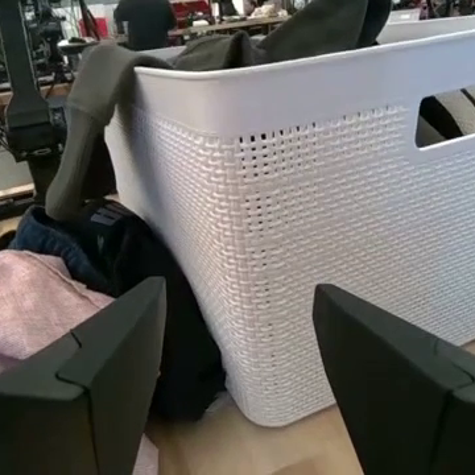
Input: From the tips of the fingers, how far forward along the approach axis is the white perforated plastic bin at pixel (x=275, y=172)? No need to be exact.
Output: 7 cm
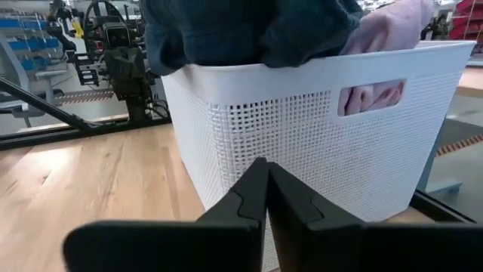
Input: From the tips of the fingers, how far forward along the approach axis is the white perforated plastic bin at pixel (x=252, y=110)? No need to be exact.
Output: 7 cm
